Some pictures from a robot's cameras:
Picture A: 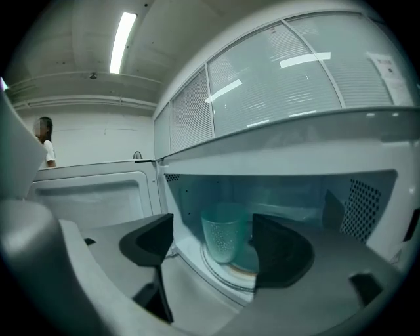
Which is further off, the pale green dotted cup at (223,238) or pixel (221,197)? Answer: pixel (221,197)
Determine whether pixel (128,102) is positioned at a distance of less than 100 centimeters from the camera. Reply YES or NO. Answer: NO
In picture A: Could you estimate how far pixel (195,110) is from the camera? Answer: 120.2 centimeters
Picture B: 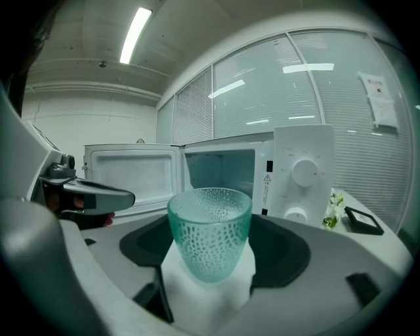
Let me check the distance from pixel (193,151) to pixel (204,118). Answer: 110.7 centimeters
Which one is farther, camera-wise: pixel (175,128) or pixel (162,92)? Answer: pixel (162,92)
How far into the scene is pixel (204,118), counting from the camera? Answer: 127.5 centimeters
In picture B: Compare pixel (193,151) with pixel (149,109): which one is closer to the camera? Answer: pixel (193,151)
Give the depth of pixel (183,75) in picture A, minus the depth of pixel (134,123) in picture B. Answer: -91.6 centimeters
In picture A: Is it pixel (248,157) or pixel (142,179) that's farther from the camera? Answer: pixel (142,179)
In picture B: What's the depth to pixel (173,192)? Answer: 37.7 centimeters
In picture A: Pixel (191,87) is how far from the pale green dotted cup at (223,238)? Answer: 174.3 centimeters
